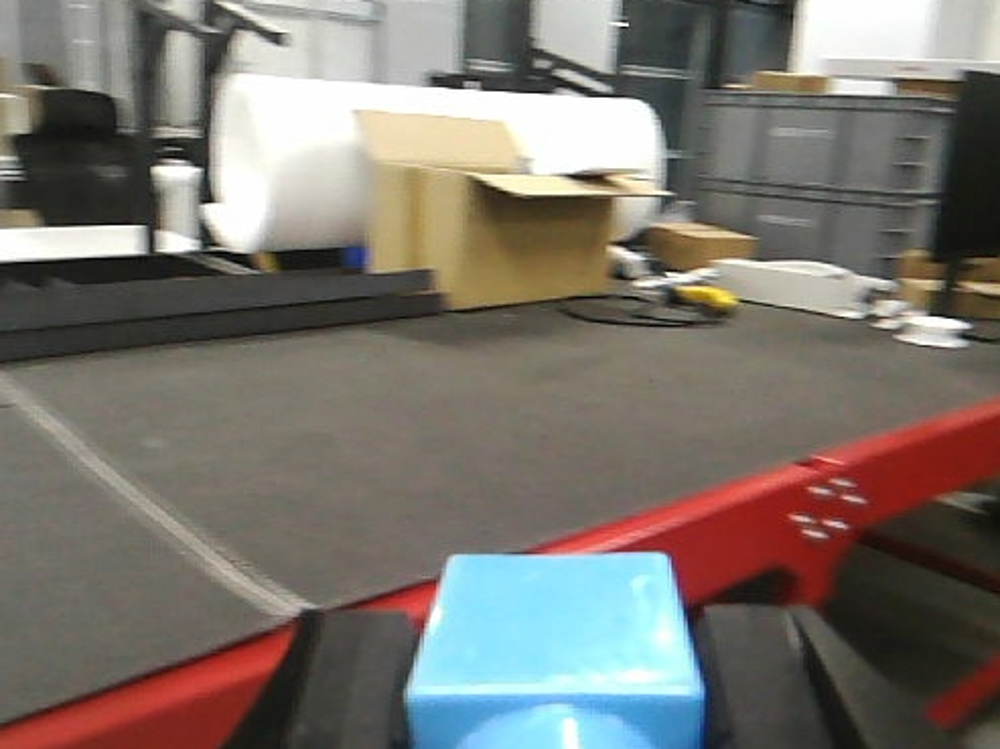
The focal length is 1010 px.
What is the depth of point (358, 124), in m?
1.857
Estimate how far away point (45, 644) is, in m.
0.671
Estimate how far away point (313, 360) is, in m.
1.425
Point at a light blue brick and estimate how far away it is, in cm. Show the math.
Position in the image: (552, 691)
Edge pixels: (411, 745), (707, 739)
Span in the image = √((707 - 411)² + (745 - 739)²) = 296 px
Real span ≈ 2.9 cm
Distance = focal length × real span / span in the image = 1010 × 2.9 / 296 = 9.9 cm
